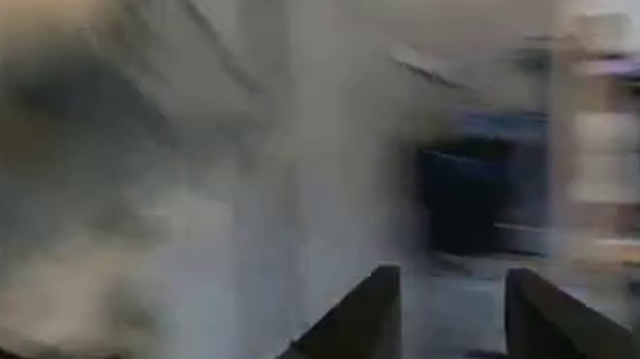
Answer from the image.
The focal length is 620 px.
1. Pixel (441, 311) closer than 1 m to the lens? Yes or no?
No
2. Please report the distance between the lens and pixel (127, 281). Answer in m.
About 0.528 m
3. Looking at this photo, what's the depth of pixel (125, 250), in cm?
About 52.7 cm
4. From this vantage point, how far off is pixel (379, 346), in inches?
About 2.9 in
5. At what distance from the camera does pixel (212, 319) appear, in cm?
About 161.6 cm
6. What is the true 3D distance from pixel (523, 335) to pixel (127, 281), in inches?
About 18.8 in
